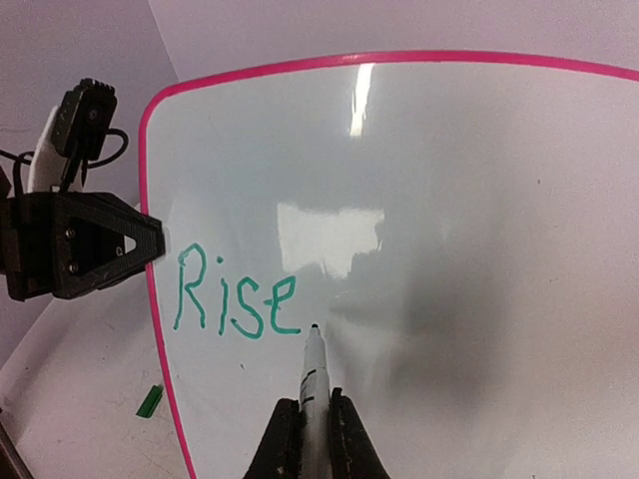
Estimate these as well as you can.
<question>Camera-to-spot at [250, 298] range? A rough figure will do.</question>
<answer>0.16 m</answer>
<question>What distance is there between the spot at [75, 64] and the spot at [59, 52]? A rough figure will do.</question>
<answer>0.04 m</answer>
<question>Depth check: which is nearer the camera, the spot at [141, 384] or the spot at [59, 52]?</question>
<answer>The spot at [141, 384]</answer>
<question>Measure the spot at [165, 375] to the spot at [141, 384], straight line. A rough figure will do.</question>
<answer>0.23 m</answer>
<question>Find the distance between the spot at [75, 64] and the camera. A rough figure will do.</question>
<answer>0.50 m</answer>
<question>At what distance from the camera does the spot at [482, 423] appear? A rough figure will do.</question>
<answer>0.15 m</answer>
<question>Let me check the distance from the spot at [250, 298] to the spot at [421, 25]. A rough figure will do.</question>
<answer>0.50 m</answer>
